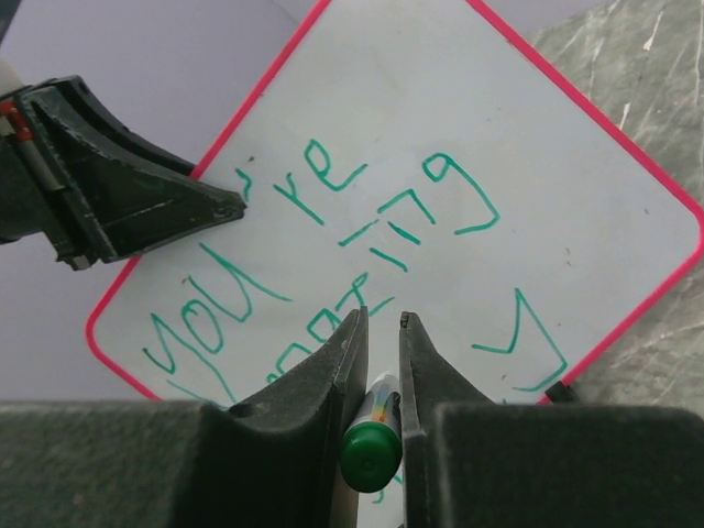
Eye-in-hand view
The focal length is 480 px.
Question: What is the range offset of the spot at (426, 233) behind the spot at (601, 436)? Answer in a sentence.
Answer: From the viewpoint, the spot at (426, 233) is farther than the spot at (601, 436) by approximately 26.9 centimeters.

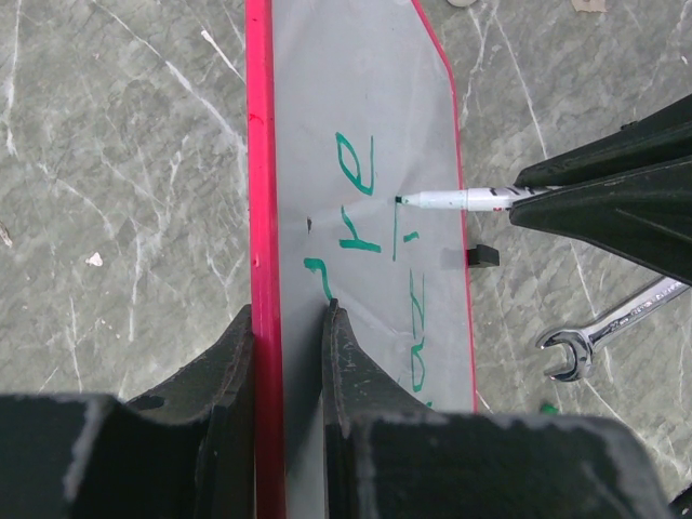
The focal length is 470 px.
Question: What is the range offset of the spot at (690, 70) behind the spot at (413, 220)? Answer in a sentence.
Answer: From the viewpoint, the spot at (690, 70) is farther than the spot at (413, 220) by approximately 19.4 centimeters.

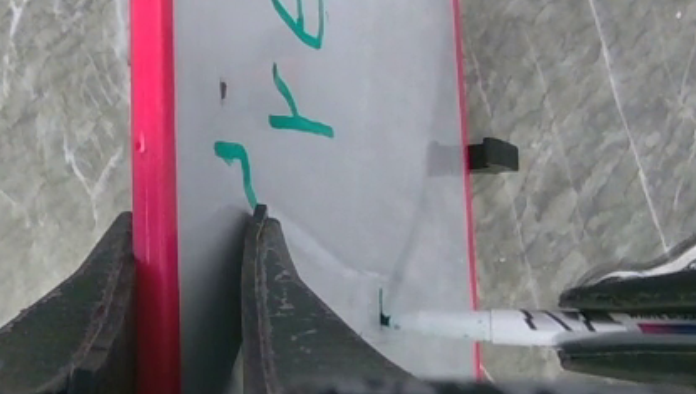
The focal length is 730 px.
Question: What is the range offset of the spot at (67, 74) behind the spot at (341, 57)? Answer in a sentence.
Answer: From the viewpoint, the spot at (67, 74) is farther than the spot at (341, 57) by approximately 15.0 centimeters.

